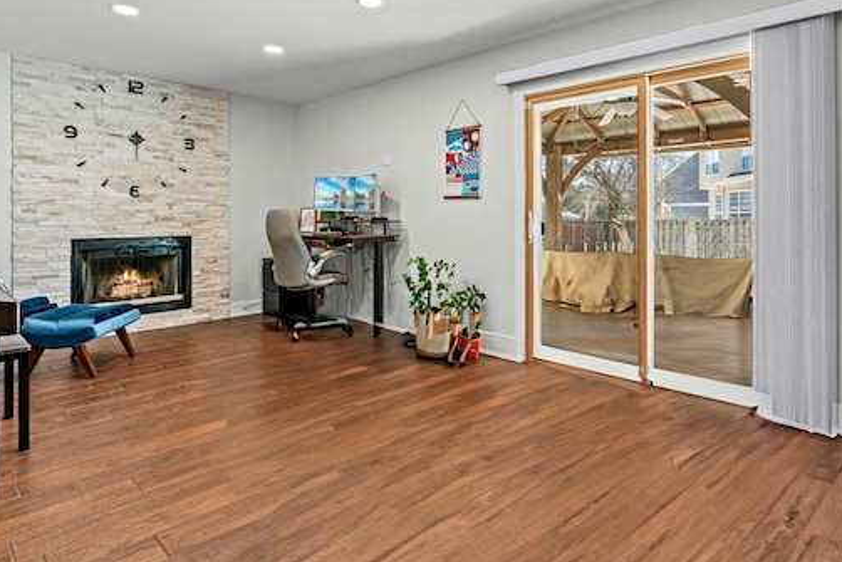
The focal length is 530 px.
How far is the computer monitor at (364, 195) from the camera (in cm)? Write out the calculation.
Opposite edges: (365, 174), (366, 213)
Actual span ≈ 35.9 cm
Span in the image = √((366 - 365)² + (213 - 174)²) = 39 px
Distance from the camera = focal length × actual span / span in the image = 530 × 35.9 / 39 = 487.9 cm
